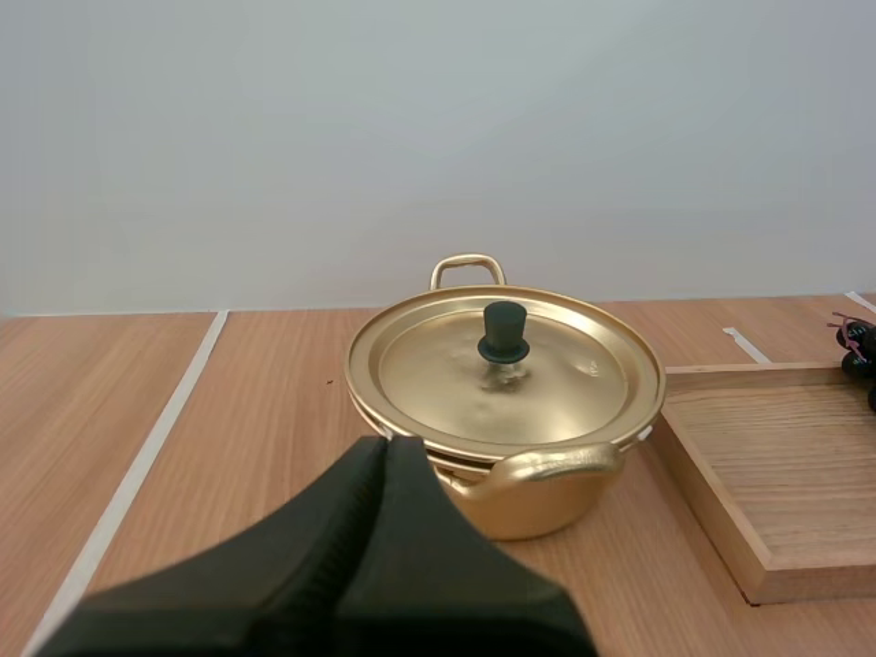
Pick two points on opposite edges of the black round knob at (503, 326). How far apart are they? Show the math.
Actual size ≈ 3.3 cm
Opposite edges: (503, 301), (503, 363)
Apparent size = 363 - 301 = 62 px
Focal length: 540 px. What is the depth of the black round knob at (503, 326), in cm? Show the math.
Distance from the camera = focal length × actual size / apparent size = 540 × 3.3 / 62 = 28.7 cm
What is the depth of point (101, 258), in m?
0.45
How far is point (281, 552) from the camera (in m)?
0.07
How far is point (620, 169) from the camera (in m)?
0.45
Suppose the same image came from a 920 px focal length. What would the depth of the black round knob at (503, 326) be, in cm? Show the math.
Distance from the camera = focal length × actual size / apparent size = 920 × 3.3 / 62 = 49.0 cm
